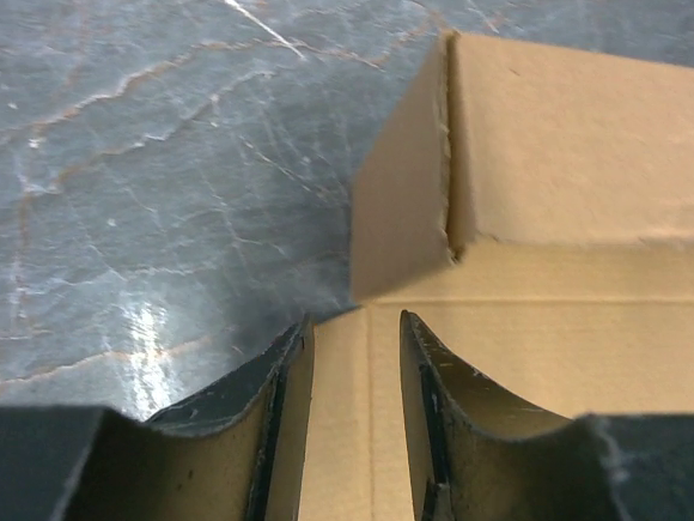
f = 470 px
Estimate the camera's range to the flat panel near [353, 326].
About 182 mm.
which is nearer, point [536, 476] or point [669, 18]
Point [536, 476].
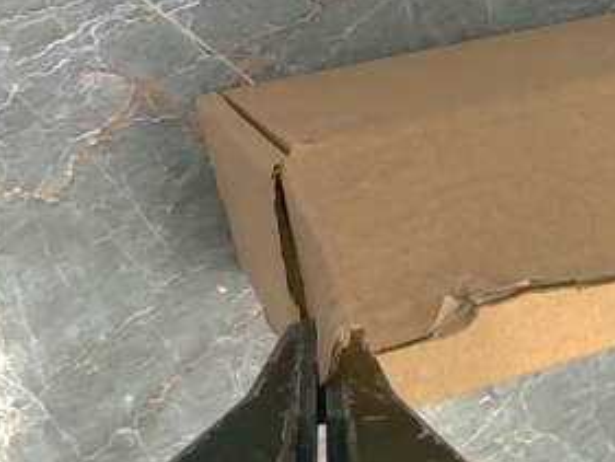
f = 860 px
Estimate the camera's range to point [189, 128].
About 232 mm.
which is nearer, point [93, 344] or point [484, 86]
Point [484, 86].
